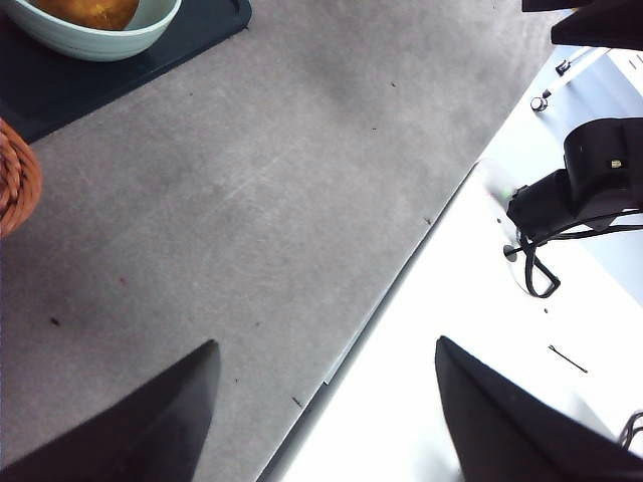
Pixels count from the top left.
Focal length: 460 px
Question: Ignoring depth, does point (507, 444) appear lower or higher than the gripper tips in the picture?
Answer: lower

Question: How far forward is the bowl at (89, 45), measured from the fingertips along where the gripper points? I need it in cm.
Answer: 20.8

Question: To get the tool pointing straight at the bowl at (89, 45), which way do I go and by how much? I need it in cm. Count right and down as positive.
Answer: -15.1, -8.6

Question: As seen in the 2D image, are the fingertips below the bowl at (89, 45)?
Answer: yes

